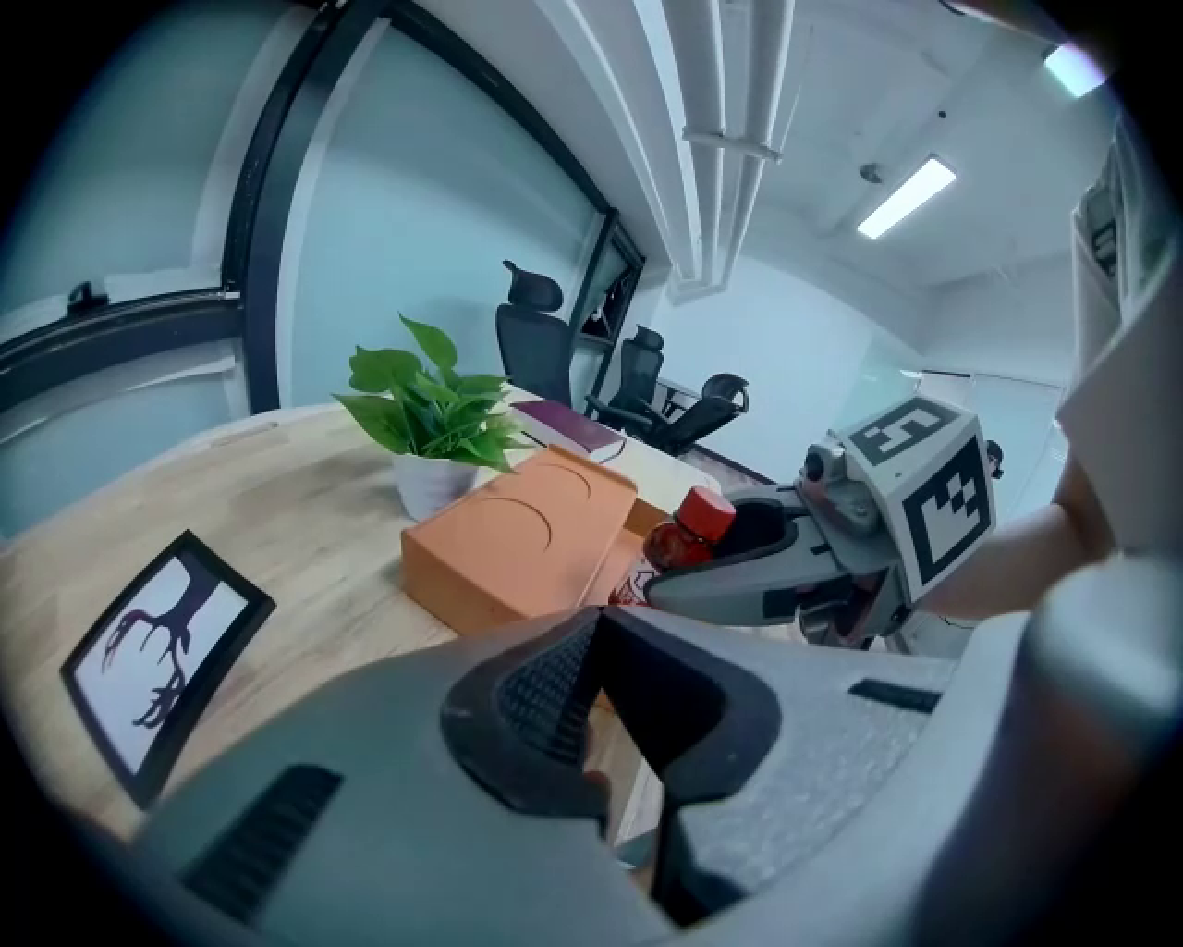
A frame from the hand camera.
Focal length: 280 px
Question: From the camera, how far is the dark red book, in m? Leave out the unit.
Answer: 0.551

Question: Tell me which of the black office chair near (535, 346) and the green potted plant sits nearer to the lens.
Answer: green potted plant

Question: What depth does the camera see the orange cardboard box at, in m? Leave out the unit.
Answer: 0.246

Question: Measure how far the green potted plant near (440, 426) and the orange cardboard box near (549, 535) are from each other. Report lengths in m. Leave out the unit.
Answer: 0.153

